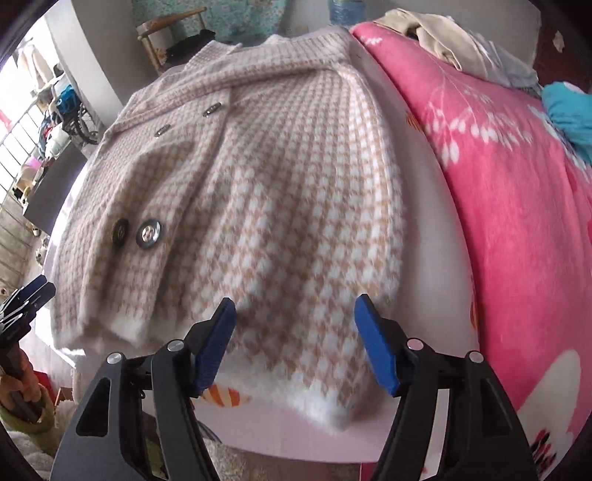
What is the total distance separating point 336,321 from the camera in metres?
0.11

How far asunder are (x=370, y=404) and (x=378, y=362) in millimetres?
46

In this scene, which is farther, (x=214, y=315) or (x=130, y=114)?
(x=130, y=114)

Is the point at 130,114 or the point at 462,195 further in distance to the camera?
the point at 130,114

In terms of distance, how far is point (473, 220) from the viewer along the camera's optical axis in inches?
5.47

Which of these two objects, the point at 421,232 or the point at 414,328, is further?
the point at 421,232

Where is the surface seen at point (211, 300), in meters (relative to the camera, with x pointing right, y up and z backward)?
(-0.048, -0.032, -0.123)

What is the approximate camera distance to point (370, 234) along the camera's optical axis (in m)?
0.13

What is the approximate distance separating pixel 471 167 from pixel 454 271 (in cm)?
9.7

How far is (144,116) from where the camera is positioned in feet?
0.87

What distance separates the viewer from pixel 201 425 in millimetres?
99

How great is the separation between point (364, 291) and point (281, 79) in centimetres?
26.9

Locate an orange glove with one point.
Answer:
(22, 384)

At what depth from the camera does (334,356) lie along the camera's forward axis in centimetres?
10.3

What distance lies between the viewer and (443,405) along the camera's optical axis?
3.48 inches

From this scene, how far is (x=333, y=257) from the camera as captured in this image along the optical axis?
0.13 m

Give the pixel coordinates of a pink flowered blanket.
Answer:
(511, 192)

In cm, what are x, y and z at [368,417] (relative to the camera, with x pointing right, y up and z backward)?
(4.1, -9.4, -9.2)

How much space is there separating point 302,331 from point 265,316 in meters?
0.02
